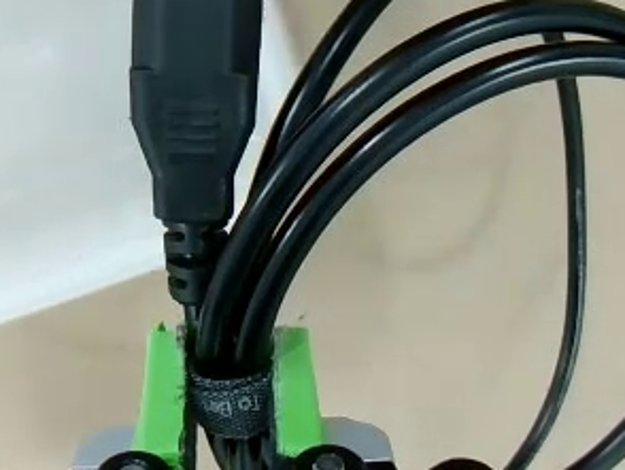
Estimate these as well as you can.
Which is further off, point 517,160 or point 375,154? point 517,160
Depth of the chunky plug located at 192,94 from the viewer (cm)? 12.4
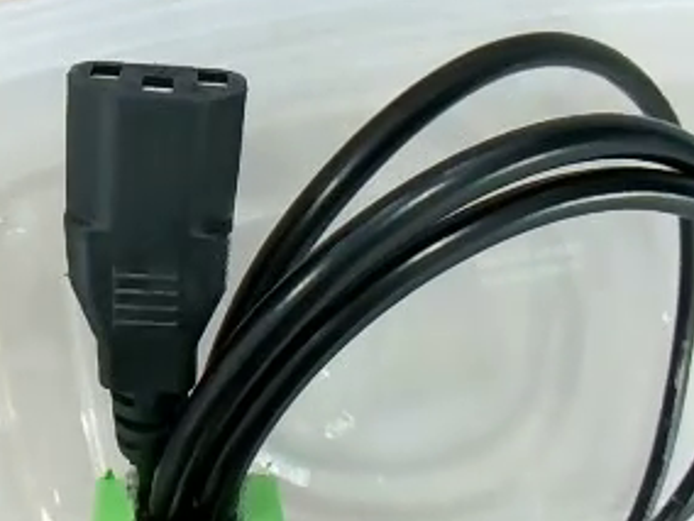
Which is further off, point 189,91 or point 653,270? point 653,270
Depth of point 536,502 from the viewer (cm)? 25.8
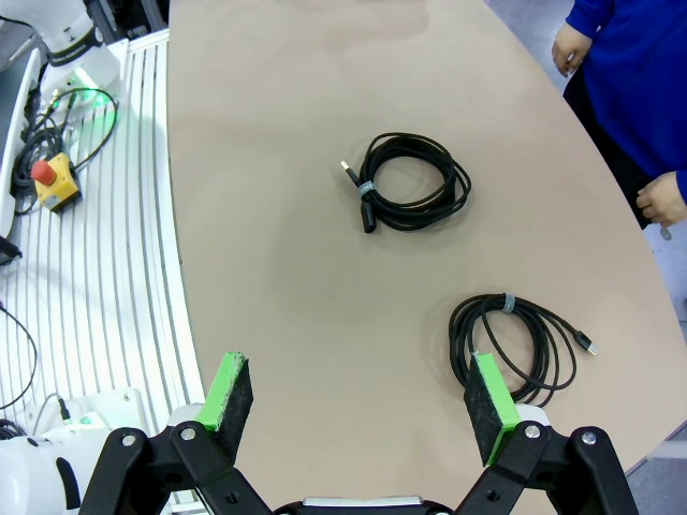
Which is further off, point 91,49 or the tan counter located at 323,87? point 91,49
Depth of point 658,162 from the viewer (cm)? 52.5
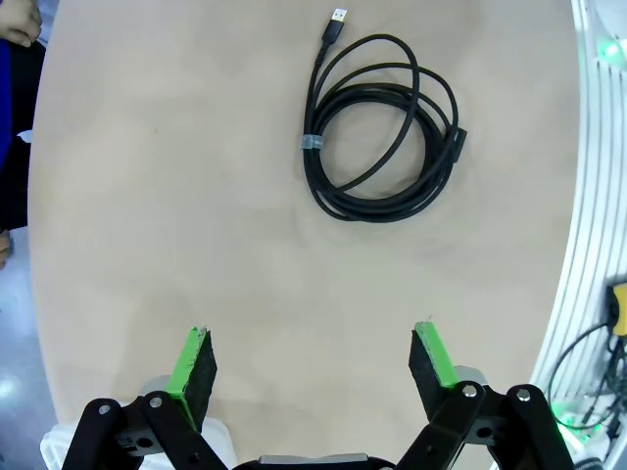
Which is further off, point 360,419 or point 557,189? point 360,419
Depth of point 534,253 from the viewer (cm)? 30.6
